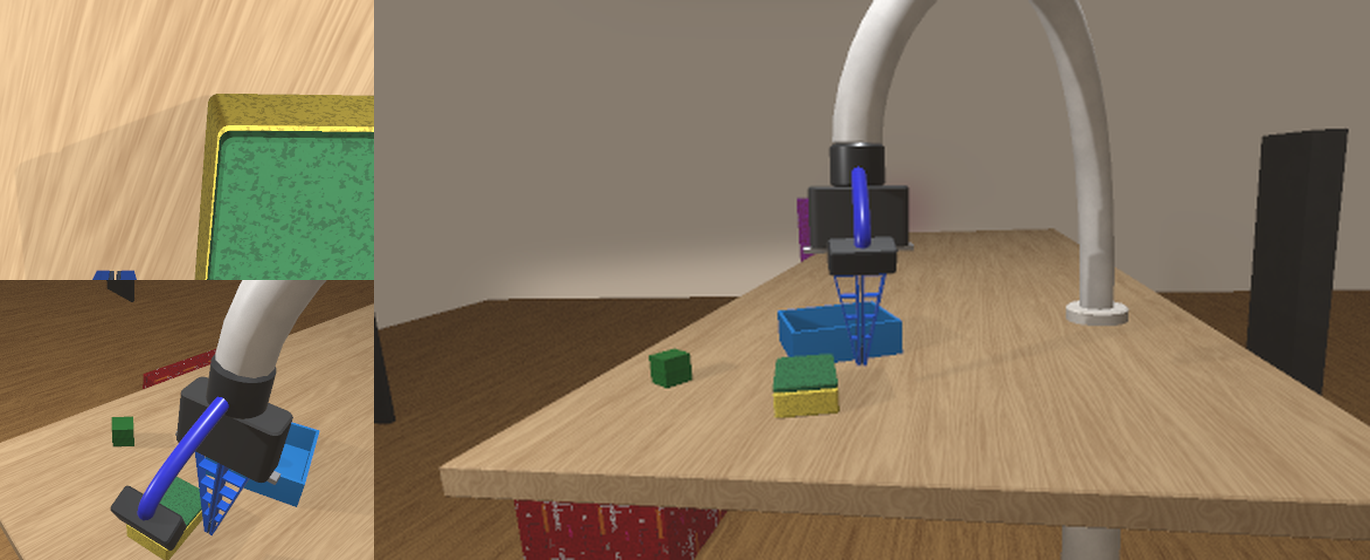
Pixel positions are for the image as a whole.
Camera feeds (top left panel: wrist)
### The spot at column 130, row 186 vs the sponge located at column 314, row 216: is the first one farther from the camera? True or false?
true

### Less than 0.08 meters from the camera: is that where the spot at column 336, row 39 is? True or false?
false

### Let me know the depth of the spot at column 179, row 232. Give it in m. A rough figure will do.
approximately 0.19 meters

### Is the spot at column 140, row 42 in front of the spot at column 42, row 227, as seen from the camera? True or false?
true

### Give me the depth of the spot at column 282, row 99. Give it in m. A rough figure will do.
approximately 0.16 meters

### Let me know the depth of the spot at column 300, row 123. Give it in m. A rough figure will do.
approximately 0.15 meters

